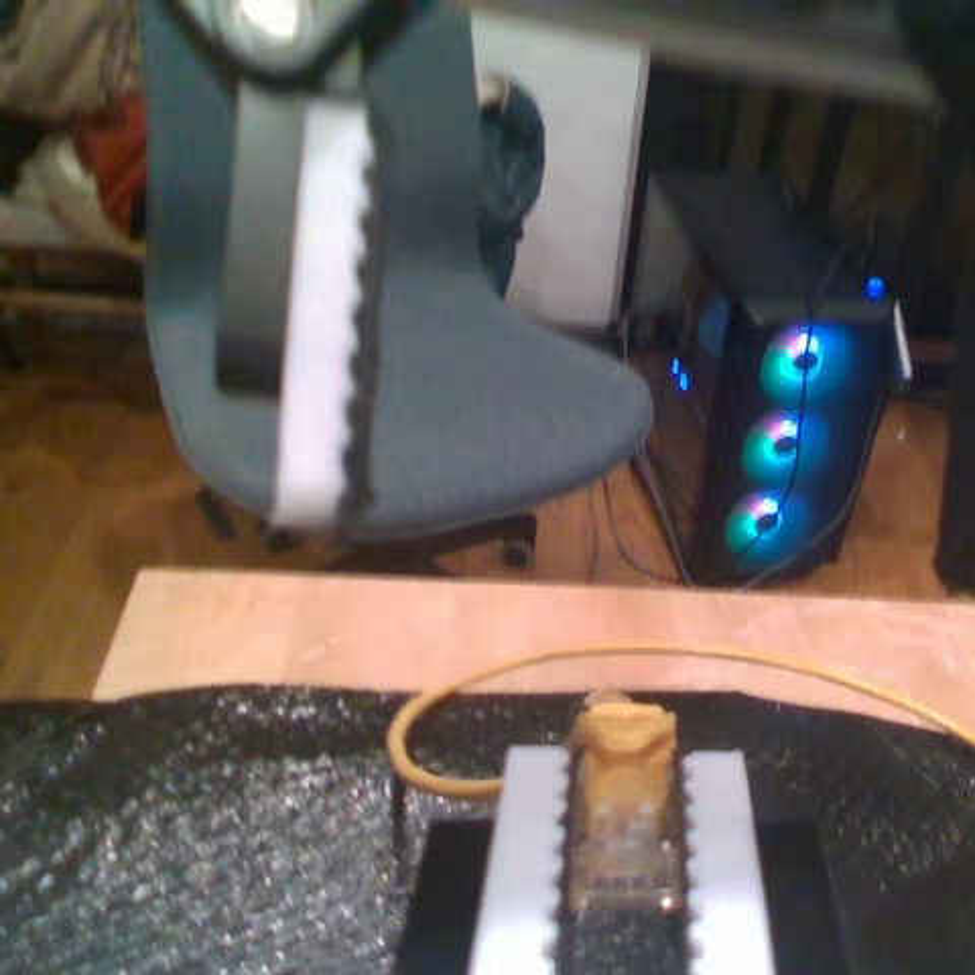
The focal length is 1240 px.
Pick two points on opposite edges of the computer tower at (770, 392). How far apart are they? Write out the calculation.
Actual size ≈ 63.3 cm
Edges: (770, 181), (770, 579)
Size in pixels = 579 - 181 = 398 px
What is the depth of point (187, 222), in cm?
133.0
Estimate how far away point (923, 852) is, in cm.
50.2
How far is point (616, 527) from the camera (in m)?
2.075
